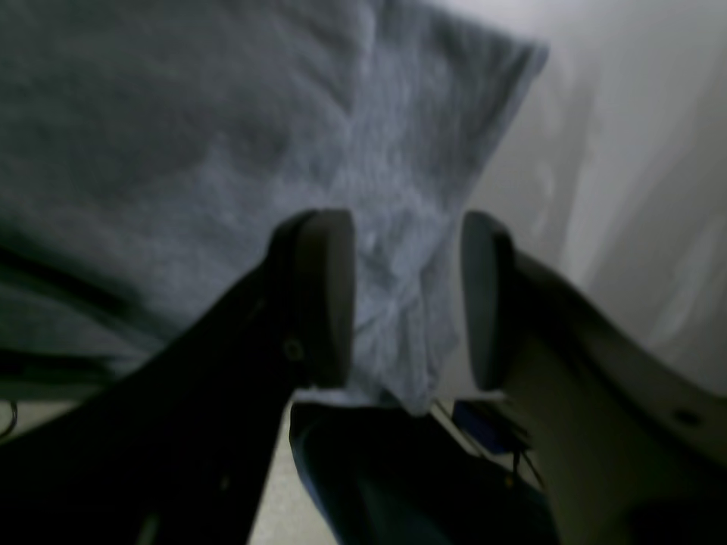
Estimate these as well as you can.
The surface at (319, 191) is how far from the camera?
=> Roughly 20.9 centimeters.
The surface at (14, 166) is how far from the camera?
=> Roughly 15.4 centimeters.
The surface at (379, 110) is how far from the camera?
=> Roughly 21.1 centimeters.
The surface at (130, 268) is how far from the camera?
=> Roughly 17.5 centimeters.
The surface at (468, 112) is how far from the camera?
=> Roughly 23.4 centimeters.
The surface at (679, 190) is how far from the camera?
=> Roughly 35.1 centimeters.
